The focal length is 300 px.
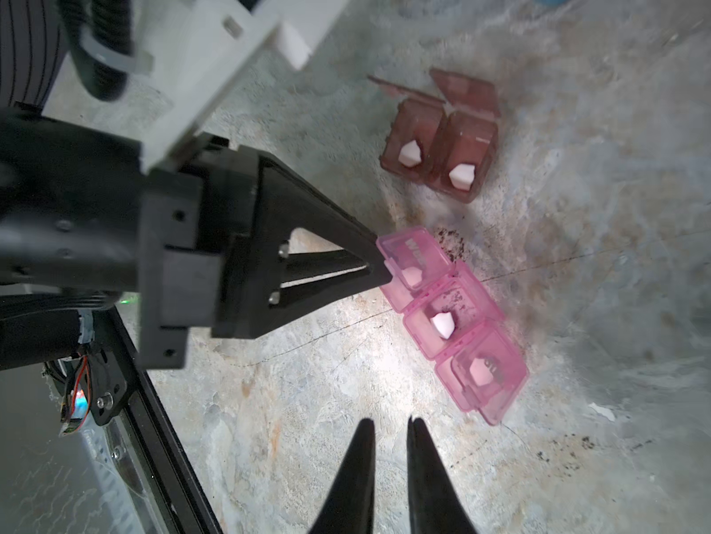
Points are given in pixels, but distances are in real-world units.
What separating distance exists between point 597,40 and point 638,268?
0.108m

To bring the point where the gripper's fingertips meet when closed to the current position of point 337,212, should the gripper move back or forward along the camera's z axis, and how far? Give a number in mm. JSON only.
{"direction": "forward", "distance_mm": 49}

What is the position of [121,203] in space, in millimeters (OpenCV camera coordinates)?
(-77, -20, 106)

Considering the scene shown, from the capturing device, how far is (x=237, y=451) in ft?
0.820

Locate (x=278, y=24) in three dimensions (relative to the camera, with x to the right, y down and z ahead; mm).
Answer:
(-25, -76, 102)

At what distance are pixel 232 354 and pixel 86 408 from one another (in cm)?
20.1

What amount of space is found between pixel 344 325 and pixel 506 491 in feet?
0.418

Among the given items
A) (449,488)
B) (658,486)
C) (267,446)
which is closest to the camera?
(449,488)

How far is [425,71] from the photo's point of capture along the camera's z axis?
180 millimetres

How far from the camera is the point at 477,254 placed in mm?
166

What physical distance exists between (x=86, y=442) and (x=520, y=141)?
478 mm

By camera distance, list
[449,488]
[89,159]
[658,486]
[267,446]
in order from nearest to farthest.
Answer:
1. [449,488]
2. [89,159]
3. [658,486]
4. [267,446]

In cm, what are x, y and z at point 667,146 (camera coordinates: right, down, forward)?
(14.6, -5.2, 12.7)

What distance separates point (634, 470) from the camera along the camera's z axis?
132 millimetres

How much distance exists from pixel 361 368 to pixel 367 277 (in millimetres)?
73

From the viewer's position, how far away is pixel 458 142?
163 mm

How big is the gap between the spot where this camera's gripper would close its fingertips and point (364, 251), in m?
0.077

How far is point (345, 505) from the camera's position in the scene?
0.202 feet

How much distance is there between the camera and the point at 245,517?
0.806 ft

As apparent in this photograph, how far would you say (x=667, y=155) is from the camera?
0.127 m

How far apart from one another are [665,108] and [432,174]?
0.360ft

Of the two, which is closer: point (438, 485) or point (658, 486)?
point (438, 485)

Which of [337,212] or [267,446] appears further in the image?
[267,446]

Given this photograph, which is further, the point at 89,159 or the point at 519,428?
the point at 519,428

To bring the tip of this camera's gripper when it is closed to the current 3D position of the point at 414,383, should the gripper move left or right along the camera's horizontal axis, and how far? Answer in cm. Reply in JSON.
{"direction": "right", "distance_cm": 2.8}

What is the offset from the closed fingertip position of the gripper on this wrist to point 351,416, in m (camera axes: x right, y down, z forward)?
(-0.011, 0.043, 0.107)

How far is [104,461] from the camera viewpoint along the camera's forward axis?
328 millimetres
